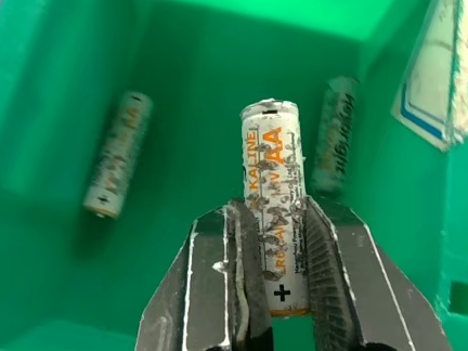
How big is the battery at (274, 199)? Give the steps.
Real size ≈ 4.9 cm
Opposite edges: (271, 99), (279, 315)
Size in the image = √((279 - 271)² + (315 - 99)²) = 216 px
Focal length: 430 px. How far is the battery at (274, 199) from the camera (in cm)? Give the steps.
Distance from the camera = focal length × real size / size in the image = 430 × 4.9 / 216 = 9.8 cm
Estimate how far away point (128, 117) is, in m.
0.179
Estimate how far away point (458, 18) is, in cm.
12.1
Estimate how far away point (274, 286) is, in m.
0.089
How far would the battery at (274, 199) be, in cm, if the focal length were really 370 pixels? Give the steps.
Distance from the camera = focal length × real size / size in the image = 370 × 4.9 / 216 = 8.4 cm
